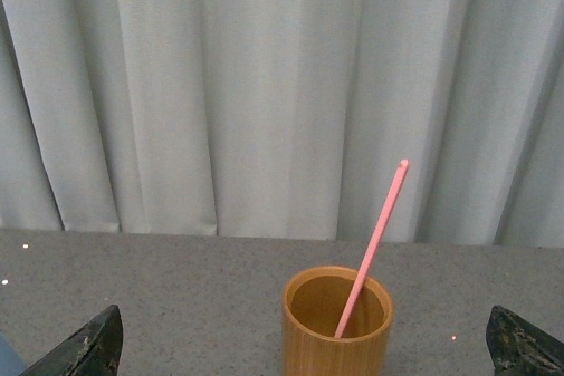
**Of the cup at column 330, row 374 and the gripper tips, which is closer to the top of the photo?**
The gripper tips are closer to the top edge than the cup at column 330, row 374.

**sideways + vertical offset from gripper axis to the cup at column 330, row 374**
1.6 in to the right and 7.2 in down, roughly.

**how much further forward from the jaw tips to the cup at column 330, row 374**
About 5.5 in, forward only.

